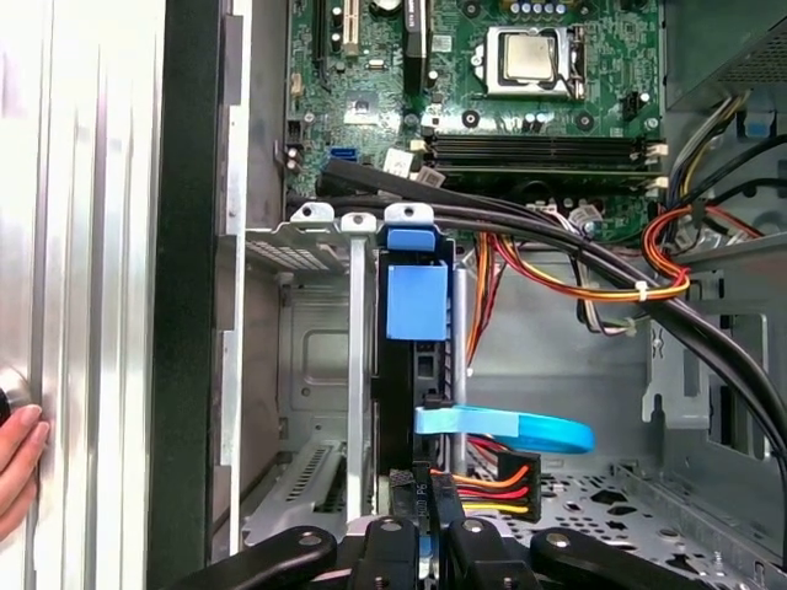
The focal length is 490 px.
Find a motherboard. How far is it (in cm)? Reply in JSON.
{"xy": [529, 101], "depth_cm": 31.9}
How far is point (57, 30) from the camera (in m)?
0.340
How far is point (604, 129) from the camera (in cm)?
31.9
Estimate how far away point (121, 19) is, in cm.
34.0
